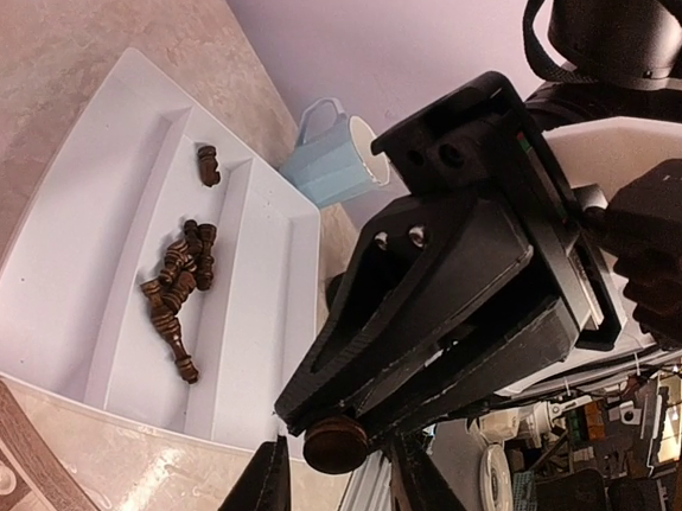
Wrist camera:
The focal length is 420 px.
Of the spot at pixel (473, 366) and the spot at pixel (572, 445), which one is farther from the camera?
A) the spot at pixel (572, 445) B) the spot at pixel (473, 366)
Answer: A
Note to self: check how much farther the spot at pixel (85, 246) is from the camera than the spot at pixel (642, 81).
A) 71 mm B) 126 mm C) 40 mm
Answer: B
I want to know how far the spot at pixel (434, 347) is from the camera.
A) 156 mm B) 110 mm C) 77 mm D) 54 mm
Answer: B
Is the spot at pixel (373, 345) less than 40 mm away from where the picture was taken?
A) No B) Yes
Answer: A
Checking: how far is the spot at pixel (235, 50) from my camera right now?
A) 718 mm B) 487 mm C) 224 mm D) 331 mm
Answer: B
How far would I have to move to get from the spot at pixel (572, 445) to the spot at pixel (235, 50) in a straight line?
A) 7106 mm B) 3975 mm
Answer: B
What is the Euclidean distance between the spot at pixel (642, 81) and the spot at pixel (85, 246)?
A) 150 mm B) 315 mm
Answer: B
How far is the spot at pixel (473, 366) located from the spot at pixel (434, 347)?
A) 12 mm B) 24 mm
Answer: A
